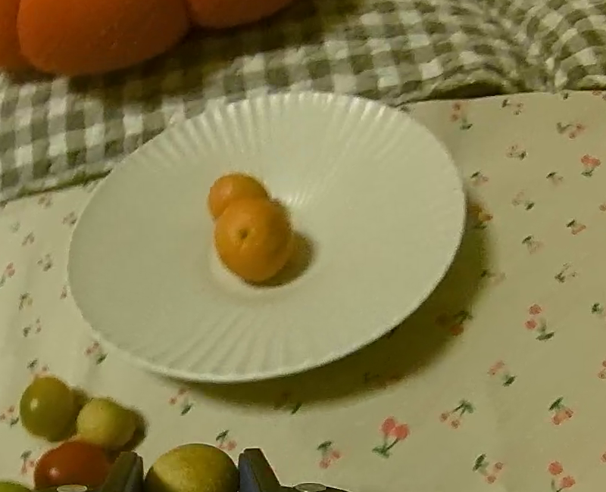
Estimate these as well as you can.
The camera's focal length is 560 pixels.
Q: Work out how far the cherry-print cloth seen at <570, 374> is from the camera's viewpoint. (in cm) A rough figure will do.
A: 24 cm.
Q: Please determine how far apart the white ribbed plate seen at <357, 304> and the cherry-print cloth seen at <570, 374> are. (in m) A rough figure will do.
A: 0.11 m.
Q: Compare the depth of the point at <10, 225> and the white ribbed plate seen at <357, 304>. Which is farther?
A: The point at <10, 225>.
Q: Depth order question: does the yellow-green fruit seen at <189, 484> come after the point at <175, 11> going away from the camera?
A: No.
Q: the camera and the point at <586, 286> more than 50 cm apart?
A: No.
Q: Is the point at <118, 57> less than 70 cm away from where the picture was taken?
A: Yes.
